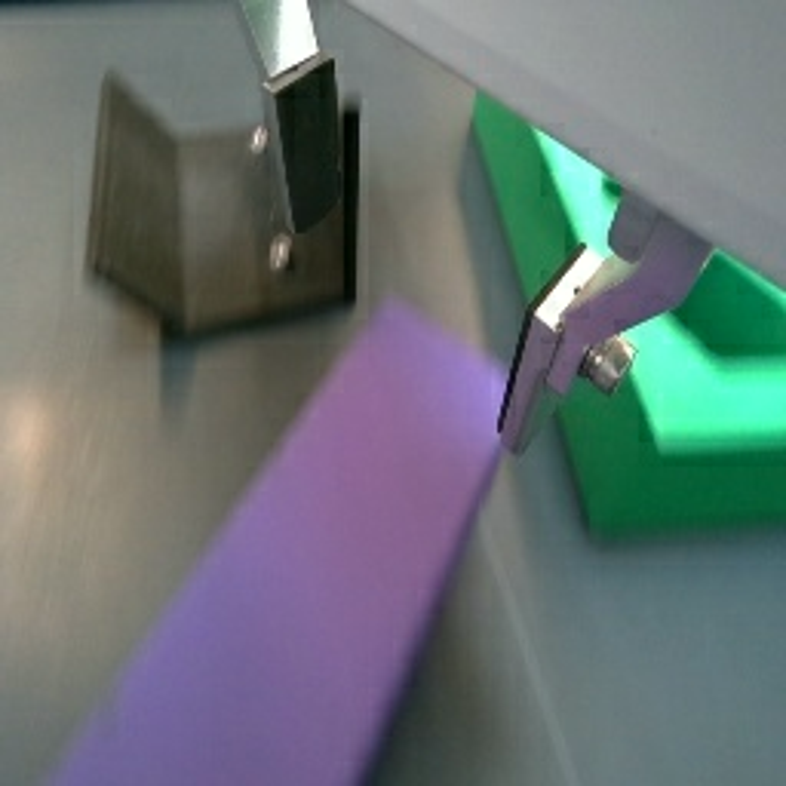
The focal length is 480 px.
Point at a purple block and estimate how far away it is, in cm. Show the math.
Position in the image: (287, 652)
Opposite edges: (220, 536), (410, 666)
Apparent span = √((410 - 220)² + (666 - 536)²) = 230 px
True span ≈ 5.8 cm
Depth = focal length × true span / apparent span = 480 × 5.8 / 230 = 12.1 cm
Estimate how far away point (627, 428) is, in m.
0.156
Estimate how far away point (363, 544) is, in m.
0.134
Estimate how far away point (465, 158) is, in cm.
29.5
